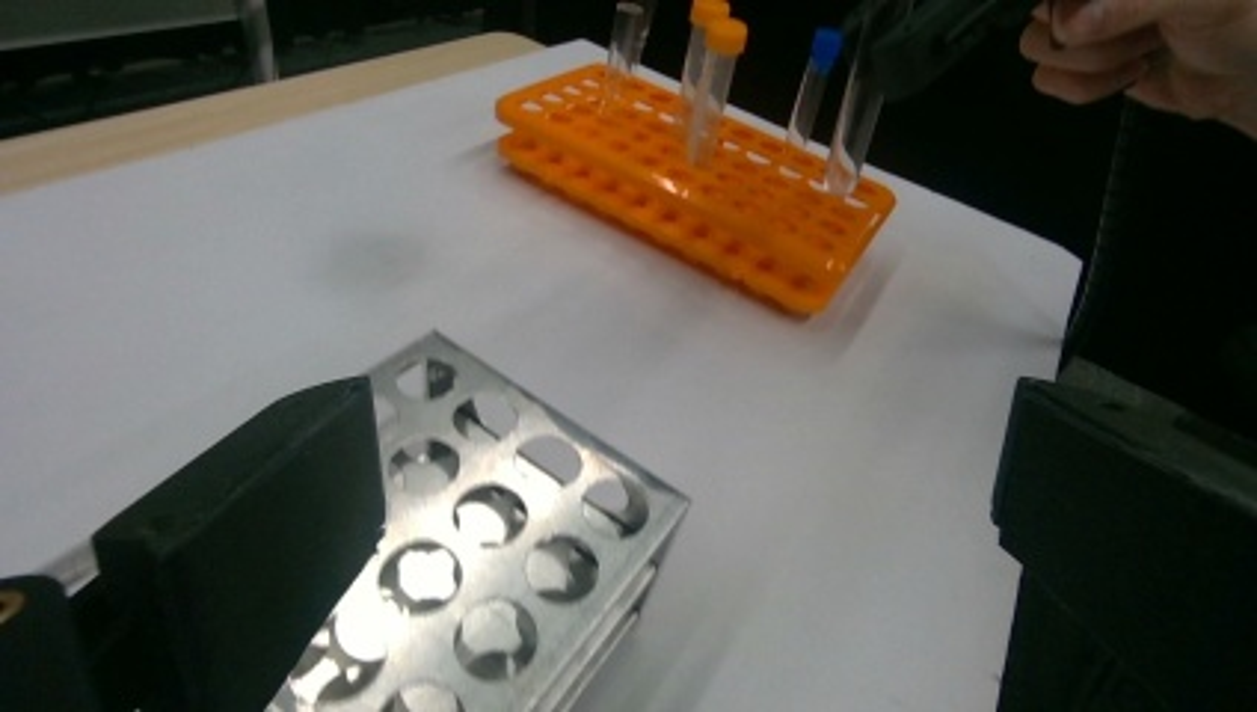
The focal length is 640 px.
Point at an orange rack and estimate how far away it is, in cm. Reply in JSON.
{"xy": [745, 215], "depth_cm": 36.1}
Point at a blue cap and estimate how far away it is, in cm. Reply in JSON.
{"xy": [825, 40], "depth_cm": 35.8}
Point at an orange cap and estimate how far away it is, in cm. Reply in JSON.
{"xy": [727, 31], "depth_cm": 32.8}
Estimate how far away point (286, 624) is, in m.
0.067
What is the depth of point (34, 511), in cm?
21.7
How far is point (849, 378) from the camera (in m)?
0.348
